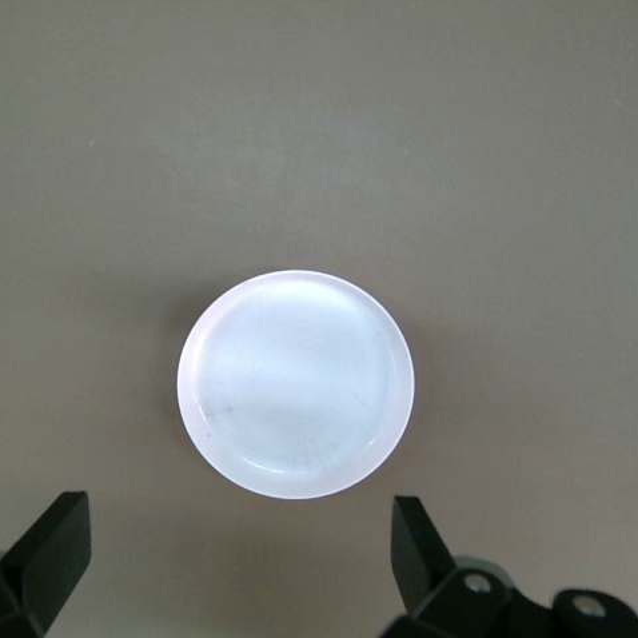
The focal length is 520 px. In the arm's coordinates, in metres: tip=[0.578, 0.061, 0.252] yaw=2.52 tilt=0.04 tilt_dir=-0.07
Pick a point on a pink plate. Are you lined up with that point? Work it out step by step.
Pink plate: at (296, 385)
Going straight down, the gripper lands at: (272, 351)
Offset right in the picture ≈ 0.019 m
Offset up in the picture ≈ -0.028 m
Picture right, in the arm's axes = (cos(yaw), sin(yaw)) = (cos(2.52), sin(2.52)) = (-0.813, 0.582)
Picture up, in the arm's axes = (-sin(yaw), cos(yaw)) = (-0.582, -0.813)
Move = offset right * picture right + offset up * picture up = 0.019 * (-0.813, 0.582) + (-0.028) * (-0.582, -0.813) = (0.001, 0.034) m
Goal = tip + move = (0.578, 0.061) + (0.001, 0.034) = (0.579, 0.095) m
Length of the move = sqrt(0.001^2 + 0.034^2) = 0.034 m
Lined up (within 0.02 m)? 0.034 >= 0.02, so no
